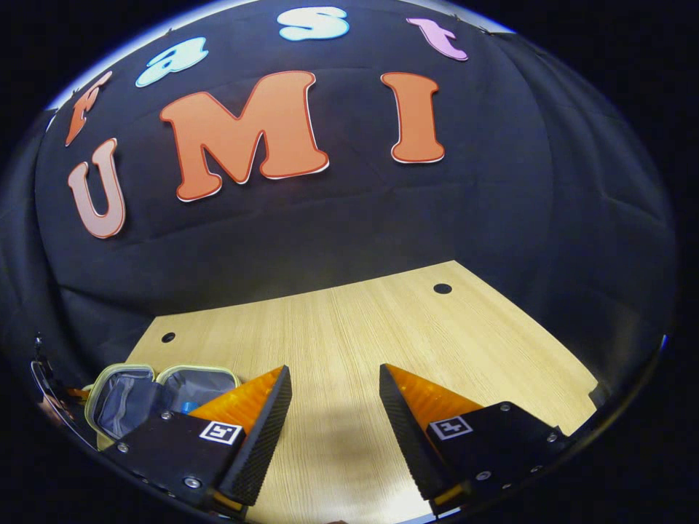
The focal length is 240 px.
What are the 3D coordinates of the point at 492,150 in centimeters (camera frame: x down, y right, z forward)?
(-37.6, 43.3, 52.0)

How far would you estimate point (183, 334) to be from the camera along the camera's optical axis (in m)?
0.512

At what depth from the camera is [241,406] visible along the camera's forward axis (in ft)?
0.282

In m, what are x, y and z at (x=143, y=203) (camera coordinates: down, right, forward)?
(-0.173, -0.499, 0.386)

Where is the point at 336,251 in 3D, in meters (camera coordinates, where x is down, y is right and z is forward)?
(-0.031, -0.032, 0.600)

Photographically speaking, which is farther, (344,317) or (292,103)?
(344,317)

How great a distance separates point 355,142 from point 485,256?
0.608m

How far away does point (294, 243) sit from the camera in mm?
558

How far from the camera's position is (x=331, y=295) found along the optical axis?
2.105 ft

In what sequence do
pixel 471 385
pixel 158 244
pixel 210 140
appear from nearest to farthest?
pixel 471 385 → pixel 210 140 → pixel 158 244

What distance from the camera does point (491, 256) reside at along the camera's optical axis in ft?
2.432

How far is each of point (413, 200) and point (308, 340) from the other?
465mm

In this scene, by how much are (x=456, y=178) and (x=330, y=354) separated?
0.588 meters

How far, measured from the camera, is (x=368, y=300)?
0.610 meters

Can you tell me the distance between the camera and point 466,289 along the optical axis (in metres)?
0.602

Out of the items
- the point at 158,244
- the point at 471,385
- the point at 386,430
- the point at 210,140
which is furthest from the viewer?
the point at 158,244

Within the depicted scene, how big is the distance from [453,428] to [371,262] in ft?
1.931

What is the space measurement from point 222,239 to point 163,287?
0.916ft

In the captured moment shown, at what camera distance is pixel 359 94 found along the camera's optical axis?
15.32 inches

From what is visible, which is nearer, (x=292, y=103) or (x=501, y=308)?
(x=292, y=103)

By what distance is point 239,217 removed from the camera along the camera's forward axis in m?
0.486

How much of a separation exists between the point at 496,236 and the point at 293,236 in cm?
66.8

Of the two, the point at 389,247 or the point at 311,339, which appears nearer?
the point at 311,339
